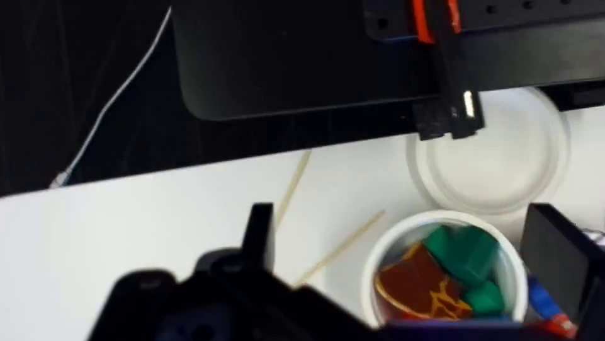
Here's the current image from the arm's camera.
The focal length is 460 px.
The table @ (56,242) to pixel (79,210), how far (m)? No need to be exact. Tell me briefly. The distance of the table @ (56,242) from pixel (79,210) is about 0.04 meters.
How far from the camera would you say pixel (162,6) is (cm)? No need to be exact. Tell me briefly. The camera is separated from pixel (162,6) by 120 centimeters.
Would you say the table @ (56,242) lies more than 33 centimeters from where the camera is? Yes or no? yes
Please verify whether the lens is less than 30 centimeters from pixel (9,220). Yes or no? no
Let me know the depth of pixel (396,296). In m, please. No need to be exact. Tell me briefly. The z-distance from the camera to pixel (396,296) is 0.46 meters.
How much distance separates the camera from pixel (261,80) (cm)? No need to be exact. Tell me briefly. The z-distance from the camera to pixel (261,80) is 37 centimeters.
